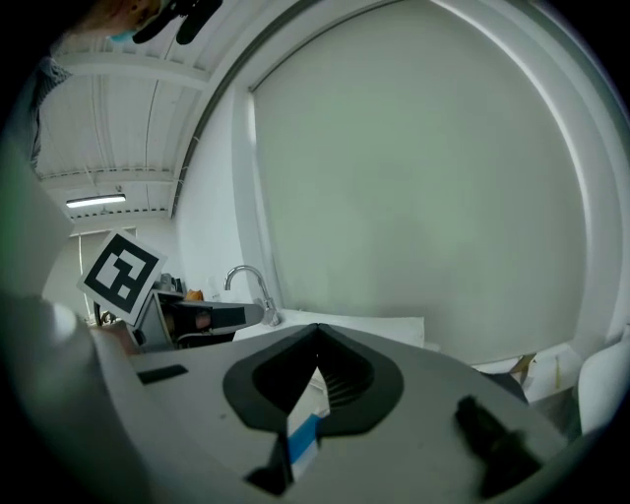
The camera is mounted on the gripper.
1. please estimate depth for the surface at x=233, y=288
About 0.897 metres.
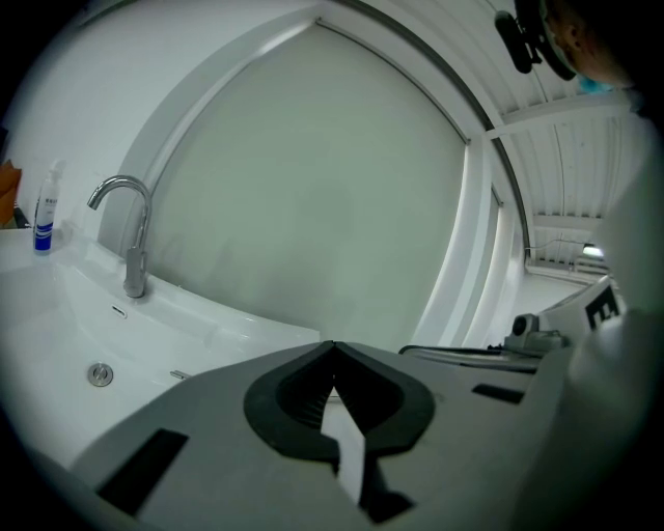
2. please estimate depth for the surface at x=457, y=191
About 0.949 metres.
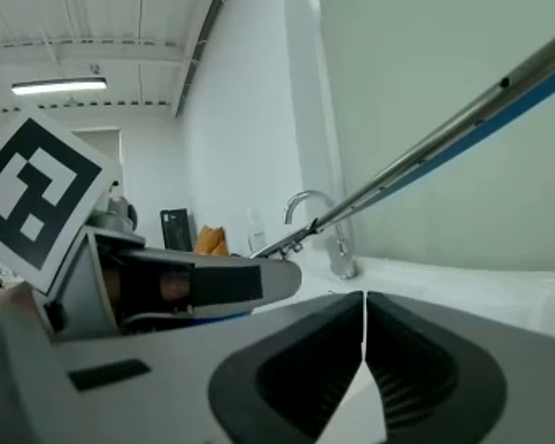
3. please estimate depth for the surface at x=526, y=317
About 0.265 metres.
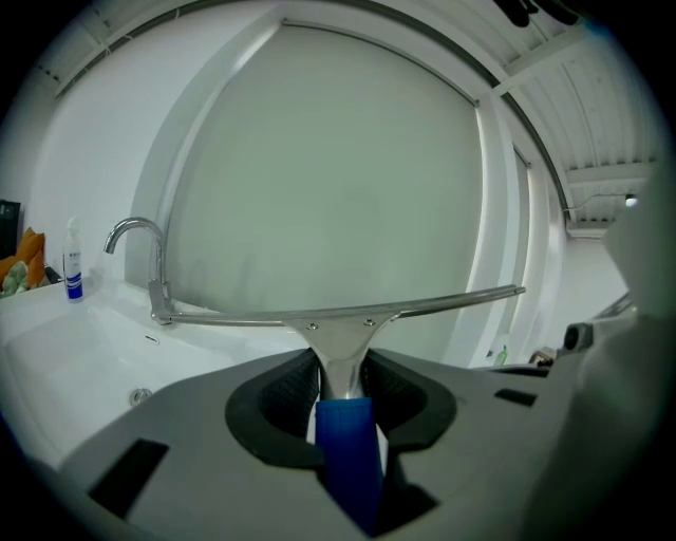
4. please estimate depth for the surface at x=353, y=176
About 0.597 metres.
